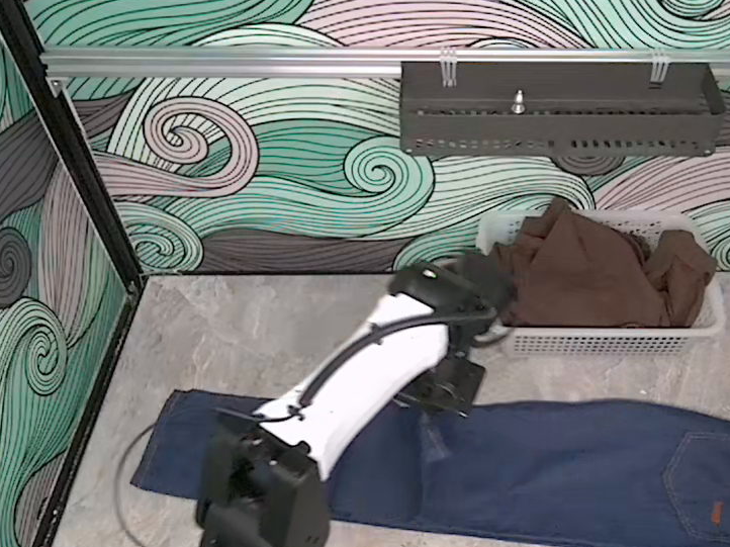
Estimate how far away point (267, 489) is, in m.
0.578
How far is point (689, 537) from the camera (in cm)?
93.1
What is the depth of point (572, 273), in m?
1.135
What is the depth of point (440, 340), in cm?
65.2
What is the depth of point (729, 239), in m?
1.255
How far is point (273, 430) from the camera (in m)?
0.552
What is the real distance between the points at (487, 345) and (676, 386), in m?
0.434
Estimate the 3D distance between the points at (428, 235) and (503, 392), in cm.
30.8
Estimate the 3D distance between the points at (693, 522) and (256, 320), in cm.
72.5
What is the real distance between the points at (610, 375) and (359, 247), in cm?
46.9
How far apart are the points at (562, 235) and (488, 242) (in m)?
0.116
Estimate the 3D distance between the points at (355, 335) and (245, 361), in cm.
56.3
